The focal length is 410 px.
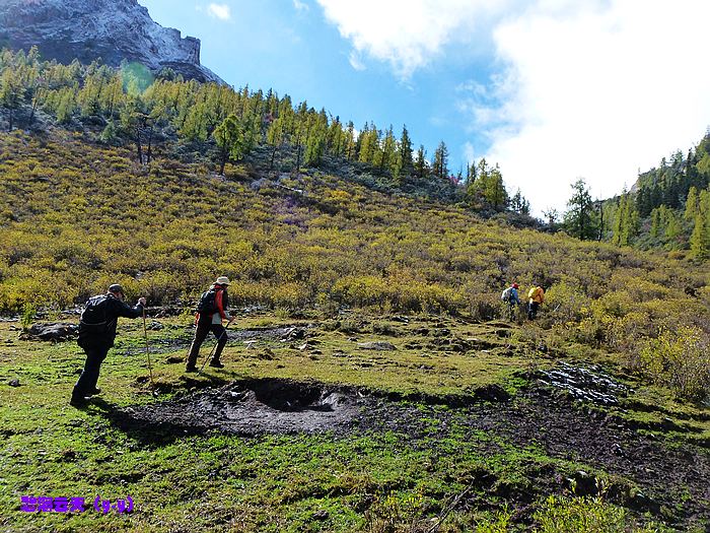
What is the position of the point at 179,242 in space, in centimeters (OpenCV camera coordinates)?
(-1074, -149, 2484)

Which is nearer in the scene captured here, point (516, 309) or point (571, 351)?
point (571, 351)

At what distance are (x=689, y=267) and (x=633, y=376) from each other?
107 ft

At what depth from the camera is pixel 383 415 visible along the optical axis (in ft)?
20.2

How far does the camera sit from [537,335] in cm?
1198

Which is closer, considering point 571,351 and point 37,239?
point 571,351

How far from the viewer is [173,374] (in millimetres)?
7418

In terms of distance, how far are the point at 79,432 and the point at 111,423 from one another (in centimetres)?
37

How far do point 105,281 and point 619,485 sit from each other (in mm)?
17644

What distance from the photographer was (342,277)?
67.5 feet

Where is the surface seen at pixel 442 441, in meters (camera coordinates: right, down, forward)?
(1.18, 2.35, 5.49)

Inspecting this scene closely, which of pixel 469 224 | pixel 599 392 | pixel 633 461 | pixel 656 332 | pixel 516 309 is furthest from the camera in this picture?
pixel 469 224

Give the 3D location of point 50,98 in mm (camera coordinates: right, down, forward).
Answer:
(-54101, -29706, 72250)

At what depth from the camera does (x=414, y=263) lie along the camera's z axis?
25.0 metres

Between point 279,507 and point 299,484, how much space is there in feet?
1.33

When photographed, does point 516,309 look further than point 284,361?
Yes

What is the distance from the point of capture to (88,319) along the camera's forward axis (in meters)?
6.36

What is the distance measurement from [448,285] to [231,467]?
17.4 m

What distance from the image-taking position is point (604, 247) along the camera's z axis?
36000 mm

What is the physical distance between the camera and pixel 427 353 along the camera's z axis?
33.8 feet

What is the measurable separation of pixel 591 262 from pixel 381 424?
2679 centimetres

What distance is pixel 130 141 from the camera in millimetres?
63469

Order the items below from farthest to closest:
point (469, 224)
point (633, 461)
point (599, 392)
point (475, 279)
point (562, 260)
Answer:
point (469, 224)
point (562, 260)
point (475, 279)
point (599, 392)
point (633, 461)
